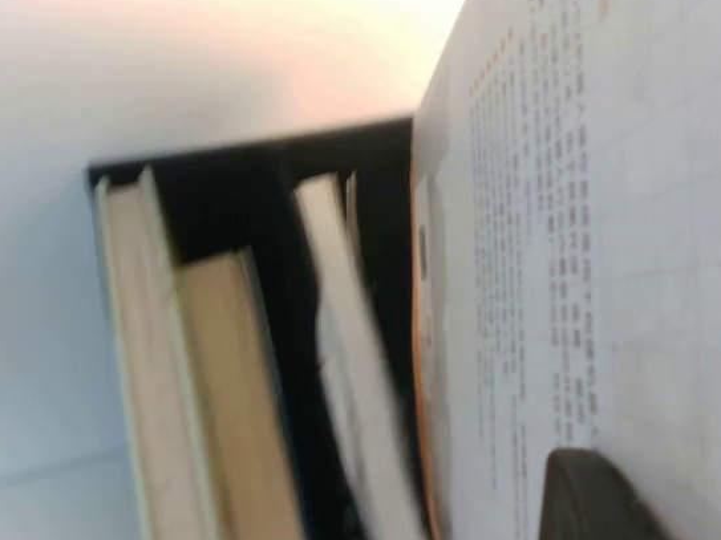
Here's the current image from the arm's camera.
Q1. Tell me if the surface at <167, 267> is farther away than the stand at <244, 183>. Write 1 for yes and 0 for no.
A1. 0

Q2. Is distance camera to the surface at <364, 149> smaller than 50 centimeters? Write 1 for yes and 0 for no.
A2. 1

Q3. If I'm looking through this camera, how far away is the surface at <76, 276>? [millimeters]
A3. 414 millimeters

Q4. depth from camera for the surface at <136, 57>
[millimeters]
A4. 342 millimeters

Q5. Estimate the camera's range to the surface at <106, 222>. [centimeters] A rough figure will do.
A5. 34 centimeters

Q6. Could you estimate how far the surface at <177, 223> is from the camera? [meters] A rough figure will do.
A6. 0.38 meters

